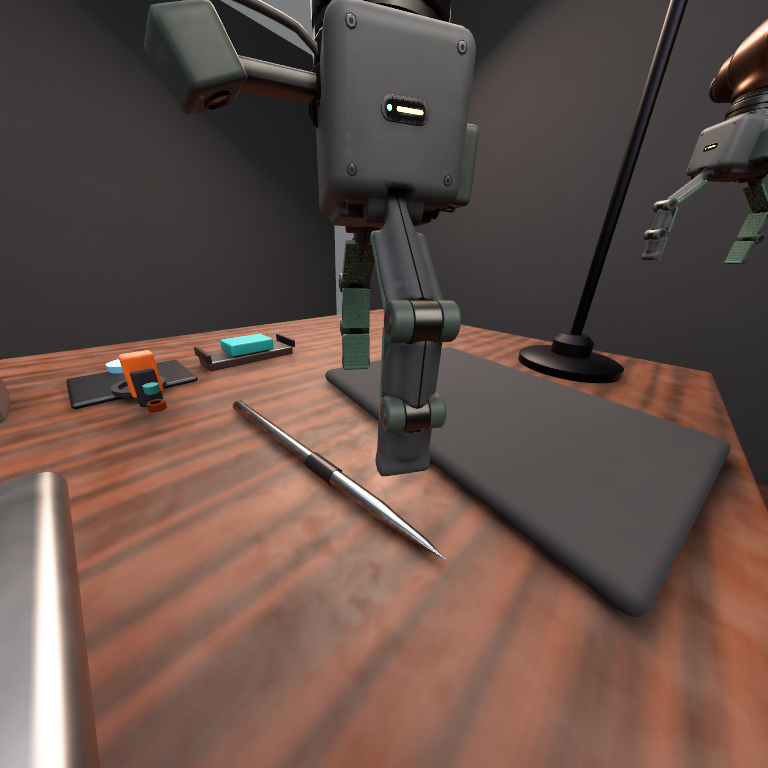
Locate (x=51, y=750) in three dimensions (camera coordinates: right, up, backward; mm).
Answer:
(-70, -78, -61)

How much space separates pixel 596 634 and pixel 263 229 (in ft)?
10.39

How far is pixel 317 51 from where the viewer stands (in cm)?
12.6

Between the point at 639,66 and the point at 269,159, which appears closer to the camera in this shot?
the point at 639,66

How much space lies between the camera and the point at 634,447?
1.105ft

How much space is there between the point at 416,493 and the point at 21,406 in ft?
1.88

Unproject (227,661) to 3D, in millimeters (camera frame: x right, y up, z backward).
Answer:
(-90, -159, -165)

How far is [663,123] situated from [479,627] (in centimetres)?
218.2

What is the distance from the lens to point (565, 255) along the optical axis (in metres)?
1.73

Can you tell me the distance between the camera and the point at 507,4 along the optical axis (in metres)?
1.60

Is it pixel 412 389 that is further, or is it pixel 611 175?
pixel 611 175

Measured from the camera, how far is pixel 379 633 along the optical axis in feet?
0.59

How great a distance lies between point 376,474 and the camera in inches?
12.30

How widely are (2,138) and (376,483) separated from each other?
2787mm

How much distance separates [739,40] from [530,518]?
7.158 ft

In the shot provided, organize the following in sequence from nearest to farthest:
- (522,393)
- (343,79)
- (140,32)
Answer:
(343,79) → (522,393) → (140,32)

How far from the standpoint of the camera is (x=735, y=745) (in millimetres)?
143

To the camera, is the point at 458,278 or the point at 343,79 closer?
the point at 343,79

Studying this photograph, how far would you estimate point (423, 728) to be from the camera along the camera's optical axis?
0.14m

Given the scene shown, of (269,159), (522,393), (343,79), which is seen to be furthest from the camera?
(269,159)

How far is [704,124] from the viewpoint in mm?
1265

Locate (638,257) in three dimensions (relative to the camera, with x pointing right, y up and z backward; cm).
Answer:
(134.3, 66.7, -151.7)

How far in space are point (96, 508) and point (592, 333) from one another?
216.4 centimetres
